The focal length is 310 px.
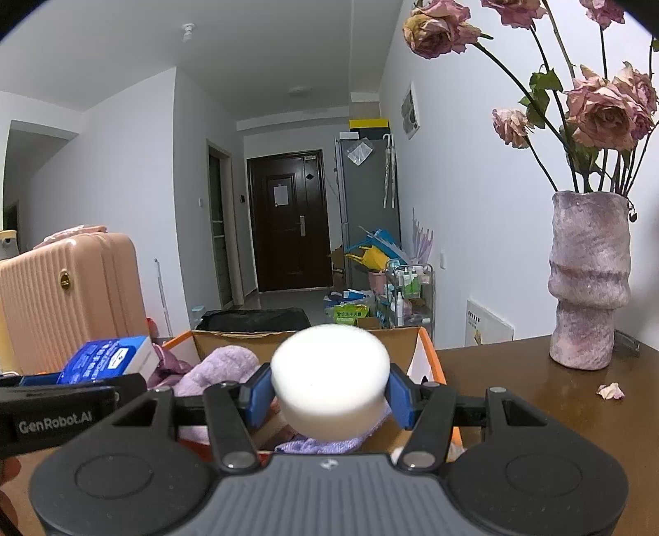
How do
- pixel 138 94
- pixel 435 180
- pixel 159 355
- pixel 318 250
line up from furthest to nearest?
1. pixel 318 250
2. pixel 138 94
3. pixel 435 180
4. pixel 159 355

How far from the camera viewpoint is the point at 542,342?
424mm

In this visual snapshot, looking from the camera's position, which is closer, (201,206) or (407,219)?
(407,219)

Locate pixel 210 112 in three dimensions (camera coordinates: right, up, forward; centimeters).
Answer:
(-143.6, 220.3, 297.6)

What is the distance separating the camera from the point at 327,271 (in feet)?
15.664

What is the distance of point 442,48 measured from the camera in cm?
18.9

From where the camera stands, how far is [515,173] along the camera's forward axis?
0.783 metres

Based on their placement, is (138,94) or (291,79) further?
(291,79)

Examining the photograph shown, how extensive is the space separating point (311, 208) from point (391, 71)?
2611mm

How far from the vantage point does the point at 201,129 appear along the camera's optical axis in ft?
9.185

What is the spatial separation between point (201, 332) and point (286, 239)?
436.3 cm

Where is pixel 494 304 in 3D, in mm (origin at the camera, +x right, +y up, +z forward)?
(625, -26, 1053)

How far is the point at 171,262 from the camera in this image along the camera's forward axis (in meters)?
2.475

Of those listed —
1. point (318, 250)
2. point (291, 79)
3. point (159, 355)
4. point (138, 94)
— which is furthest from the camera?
point (318, 250)

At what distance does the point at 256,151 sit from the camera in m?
4.303

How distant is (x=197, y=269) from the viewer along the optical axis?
2844 mm

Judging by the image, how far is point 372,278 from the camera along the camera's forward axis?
2.617 metres

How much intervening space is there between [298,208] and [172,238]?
244.4cm

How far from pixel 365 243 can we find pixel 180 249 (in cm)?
166.1

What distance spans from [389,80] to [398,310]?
217.3 centimetres

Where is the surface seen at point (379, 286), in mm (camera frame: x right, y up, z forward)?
(395, 92, 2491)

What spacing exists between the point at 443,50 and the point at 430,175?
166.3 cm

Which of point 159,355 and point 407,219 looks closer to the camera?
point 159,355
